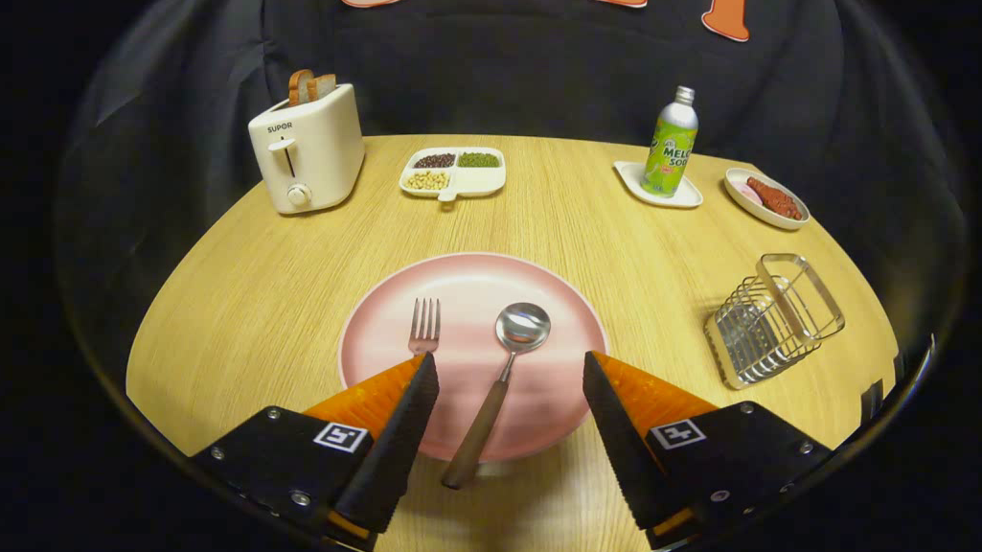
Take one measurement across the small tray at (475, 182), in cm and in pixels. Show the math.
Physical span ≈ 15.6 cm
Edge pixels: (401, 174), (505, 174)
Apparent span = 505 - 401 = 104 px
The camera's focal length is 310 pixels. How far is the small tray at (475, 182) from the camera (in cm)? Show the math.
Distance from the camera = focal length · physical span / apparent span = 310 · 15.6 / 104 = 46.5 cm
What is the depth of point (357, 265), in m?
0.303
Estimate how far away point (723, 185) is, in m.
0.508
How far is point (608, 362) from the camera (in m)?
0.129
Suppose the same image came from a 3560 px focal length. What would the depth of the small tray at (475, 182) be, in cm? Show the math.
Distance from the camera = focal length · physical span / apparent span = 3560 · 15.6 / 104 = 534.0 cm
